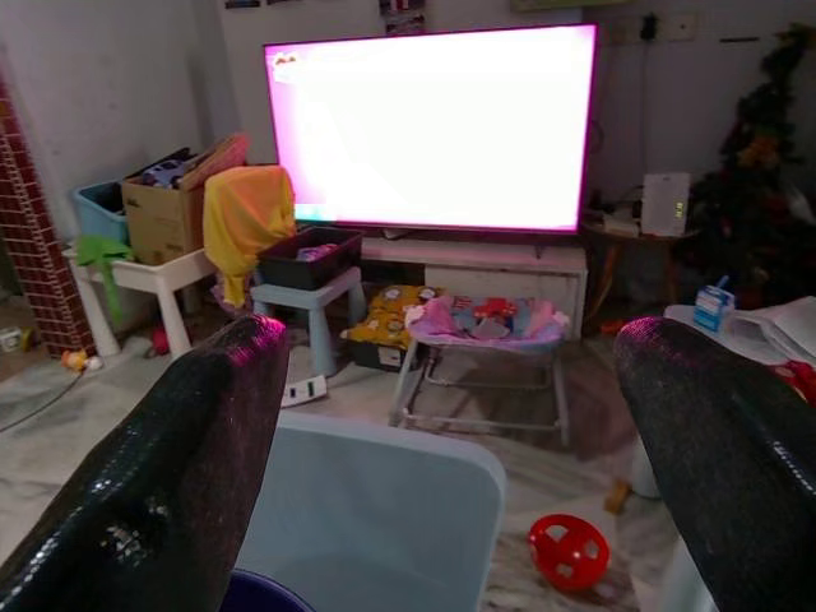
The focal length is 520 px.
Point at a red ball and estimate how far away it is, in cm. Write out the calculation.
Pixel: (570, 551)
Opposite edges: (539, 570), (599, 530)
Size in pixels = √((599 − 539)² + (570 − 530)²) = 72 px
True size ≈ 13.6 cm
Depth = focal length × true size ÷ size in pixels = 520 × 13.6 ÷ 72 = 98.2 cm
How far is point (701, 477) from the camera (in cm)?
7.6
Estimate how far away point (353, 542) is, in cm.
46.1
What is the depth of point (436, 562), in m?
0.444
